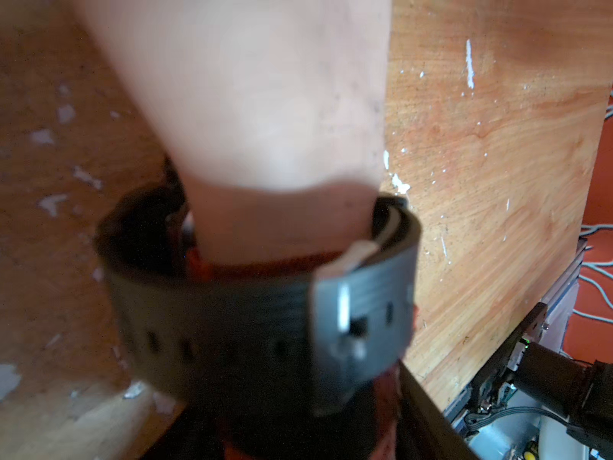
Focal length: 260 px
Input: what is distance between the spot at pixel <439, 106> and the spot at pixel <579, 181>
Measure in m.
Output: 0.378 meters
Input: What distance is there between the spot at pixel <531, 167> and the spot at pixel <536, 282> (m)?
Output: 0.184 meters
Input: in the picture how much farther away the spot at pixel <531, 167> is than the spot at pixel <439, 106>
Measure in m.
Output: 0.101 meters
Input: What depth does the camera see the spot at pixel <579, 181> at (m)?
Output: 0.365 meters
